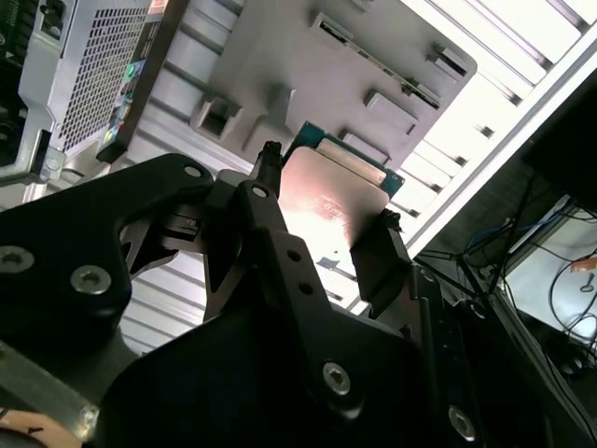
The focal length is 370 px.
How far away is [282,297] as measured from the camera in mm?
73

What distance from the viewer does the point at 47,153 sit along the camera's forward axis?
24.8 centimetres

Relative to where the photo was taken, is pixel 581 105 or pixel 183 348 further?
pixel 581 105

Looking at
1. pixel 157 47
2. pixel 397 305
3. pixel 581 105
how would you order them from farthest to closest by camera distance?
pixel 581 105 > pixel 157 47 > pixel 397 305

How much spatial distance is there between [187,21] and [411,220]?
1.065 ft

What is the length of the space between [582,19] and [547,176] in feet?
3.330

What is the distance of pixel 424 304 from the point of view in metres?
0.098

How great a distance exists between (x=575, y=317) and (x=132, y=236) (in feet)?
6.178

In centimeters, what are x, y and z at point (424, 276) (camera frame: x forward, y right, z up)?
(11.6, 4.0, -1.7)

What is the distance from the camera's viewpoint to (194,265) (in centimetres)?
49.2

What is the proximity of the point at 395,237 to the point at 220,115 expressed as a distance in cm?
28.4

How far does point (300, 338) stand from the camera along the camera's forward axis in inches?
2.56

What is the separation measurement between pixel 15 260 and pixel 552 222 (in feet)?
5.047

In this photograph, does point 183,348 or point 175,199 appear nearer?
point 183,348

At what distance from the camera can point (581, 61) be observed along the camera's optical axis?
357 millimetres

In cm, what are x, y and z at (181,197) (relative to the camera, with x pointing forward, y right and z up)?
(9.7, -3.0, 0.6)

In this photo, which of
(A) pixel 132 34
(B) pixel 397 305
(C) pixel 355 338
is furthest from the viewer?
(A) pixel 132 34

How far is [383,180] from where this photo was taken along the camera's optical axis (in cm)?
14.0

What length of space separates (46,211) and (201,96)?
337mm

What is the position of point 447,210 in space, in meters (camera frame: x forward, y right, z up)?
(0.444, 0.181, 0.014)

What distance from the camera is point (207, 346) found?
6.6 cm

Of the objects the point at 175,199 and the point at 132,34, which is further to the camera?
the point at 132,34

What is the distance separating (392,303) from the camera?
0.379 feet
